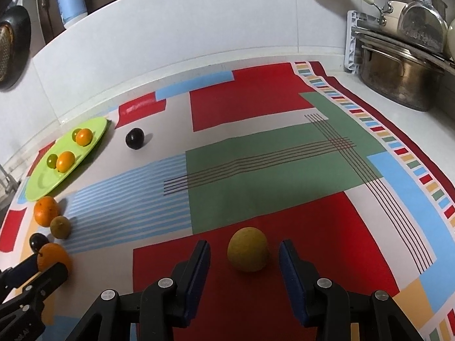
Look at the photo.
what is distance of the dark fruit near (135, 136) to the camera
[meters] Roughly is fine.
Around 0.23 m.

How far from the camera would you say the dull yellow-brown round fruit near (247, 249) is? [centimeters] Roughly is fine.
It's 12 cm away.

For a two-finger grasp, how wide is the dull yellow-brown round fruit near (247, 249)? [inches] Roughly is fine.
I'd say 1 in.

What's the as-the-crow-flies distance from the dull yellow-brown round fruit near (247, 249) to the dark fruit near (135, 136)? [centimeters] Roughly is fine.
About 21 cm, straight-line.

